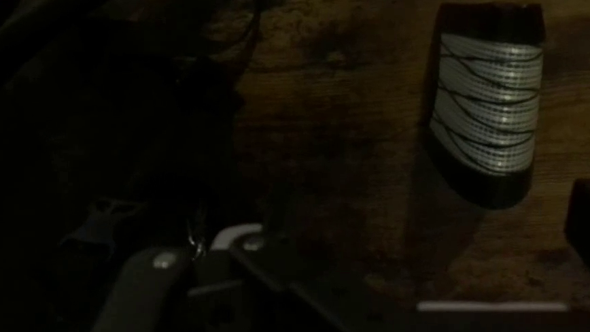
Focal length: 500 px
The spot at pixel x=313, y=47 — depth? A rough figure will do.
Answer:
about 33 centimeters
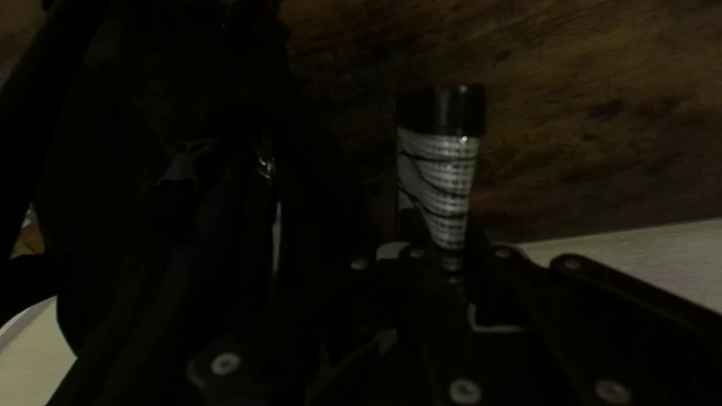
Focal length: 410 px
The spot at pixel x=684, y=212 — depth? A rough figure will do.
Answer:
about 33 centimeters
